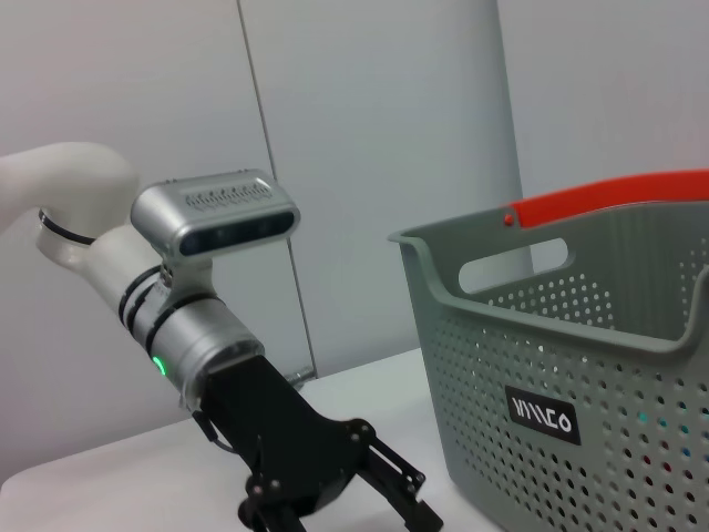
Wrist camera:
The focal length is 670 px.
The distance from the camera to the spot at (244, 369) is 443 millimetres.
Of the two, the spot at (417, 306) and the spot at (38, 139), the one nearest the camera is the spot at (417, 306).
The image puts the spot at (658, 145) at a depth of 678 millimetres.
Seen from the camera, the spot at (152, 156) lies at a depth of 794 millimetres.
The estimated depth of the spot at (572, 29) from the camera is 760 millimetres.
